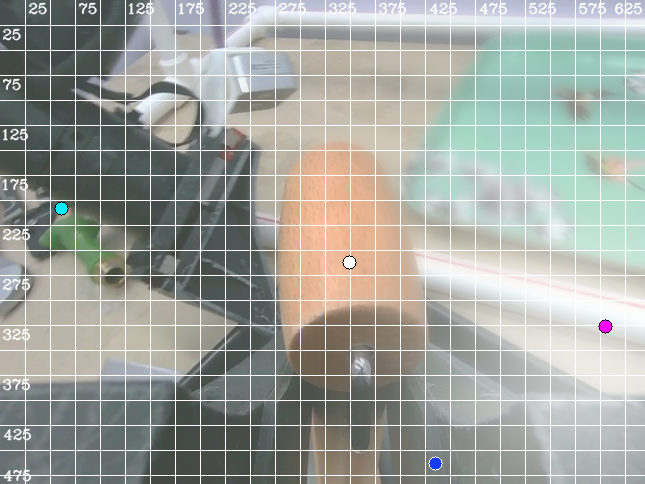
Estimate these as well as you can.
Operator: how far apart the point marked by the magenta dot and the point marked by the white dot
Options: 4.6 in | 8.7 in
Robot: 8.7 in
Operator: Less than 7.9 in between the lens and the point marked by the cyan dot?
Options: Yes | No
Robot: No
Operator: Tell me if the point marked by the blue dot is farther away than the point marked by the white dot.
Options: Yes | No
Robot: No
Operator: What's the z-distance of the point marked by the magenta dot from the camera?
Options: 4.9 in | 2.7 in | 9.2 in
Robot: 9.2 in
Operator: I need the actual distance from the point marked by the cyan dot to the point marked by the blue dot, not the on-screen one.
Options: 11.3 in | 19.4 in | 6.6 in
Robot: 19.4 in
